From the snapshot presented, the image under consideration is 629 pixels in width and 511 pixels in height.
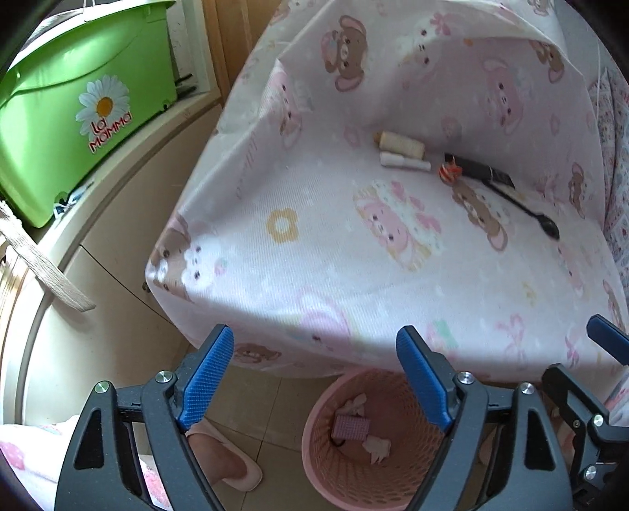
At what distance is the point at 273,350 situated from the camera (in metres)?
0.313

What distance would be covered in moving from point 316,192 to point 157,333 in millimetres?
429

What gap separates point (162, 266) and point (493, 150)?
0.350 metres

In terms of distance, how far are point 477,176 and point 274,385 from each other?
53.3 centimetres

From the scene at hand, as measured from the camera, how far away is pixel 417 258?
0.507ft

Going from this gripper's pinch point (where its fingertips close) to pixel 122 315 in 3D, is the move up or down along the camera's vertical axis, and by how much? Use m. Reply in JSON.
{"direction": "down", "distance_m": 0.053}

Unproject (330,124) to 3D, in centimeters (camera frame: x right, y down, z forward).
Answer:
(1.8, -14.6, 22.4)

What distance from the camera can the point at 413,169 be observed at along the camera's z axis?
215mm

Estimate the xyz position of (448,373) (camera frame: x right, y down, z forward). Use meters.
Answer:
(0.049, 0.040, 0.071)

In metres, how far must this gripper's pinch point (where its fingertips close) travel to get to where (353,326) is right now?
0.023

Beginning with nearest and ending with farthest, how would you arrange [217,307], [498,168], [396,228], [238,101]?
1. [217,307]
2. [396,228]
3. [498,168]
4. [238,101]

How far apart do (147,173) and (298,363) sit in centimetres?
39.8

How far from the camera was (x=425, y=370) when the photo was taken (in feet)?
0.252

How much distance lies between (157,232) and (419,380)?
443 millimetres

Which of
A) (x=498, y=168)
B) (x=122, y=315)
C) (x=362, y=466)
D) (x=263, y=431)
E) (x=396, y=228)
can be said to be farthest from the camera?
(x=263, y=431)

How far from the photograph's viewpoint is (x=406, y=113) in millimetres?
203

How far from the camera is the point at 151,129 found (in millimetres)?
303

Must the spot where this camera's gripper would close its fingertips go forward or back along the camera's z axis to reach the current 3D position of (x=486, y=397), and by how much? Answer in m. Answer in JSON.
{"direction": "back", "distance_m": 0.075}

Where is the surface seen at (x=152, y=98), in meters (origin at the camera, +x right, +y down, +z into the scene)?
(-0.304, -0.311, 0.300)

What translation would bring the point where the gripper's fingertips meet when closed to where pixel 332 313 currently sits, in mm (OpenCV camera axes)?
(11, -6, 5)

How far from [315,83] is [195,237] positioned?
19.6 centimetres

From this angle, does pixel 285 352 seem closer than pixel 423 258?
No

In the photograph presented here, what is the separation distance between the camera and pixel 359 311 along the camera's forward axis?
0.136 metres

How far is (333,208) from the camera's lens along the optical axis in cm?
18.5

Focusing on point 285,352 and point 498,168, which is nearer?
point 498,168

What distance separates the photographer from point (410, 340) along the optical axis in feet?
0.318

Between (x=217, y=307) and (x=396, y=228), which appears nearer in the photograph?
(x=217, y=307)
